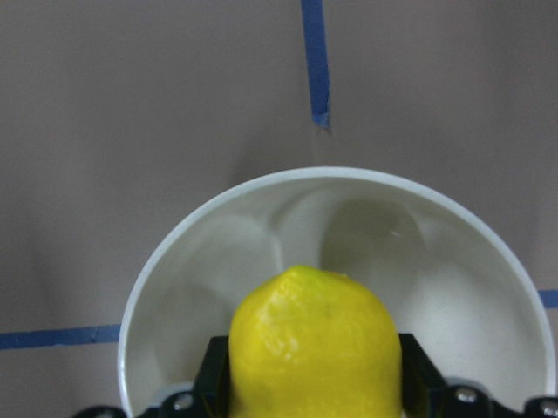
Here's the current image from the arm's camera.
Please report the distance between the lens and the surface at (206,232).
16.3 centimetres
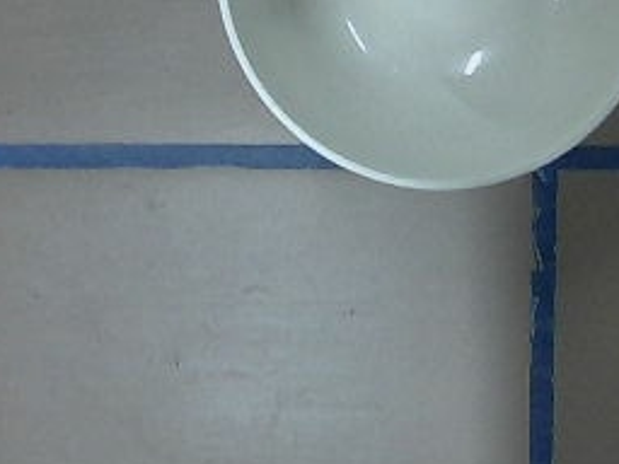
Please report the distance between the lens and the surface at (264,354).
48.1 centimetres
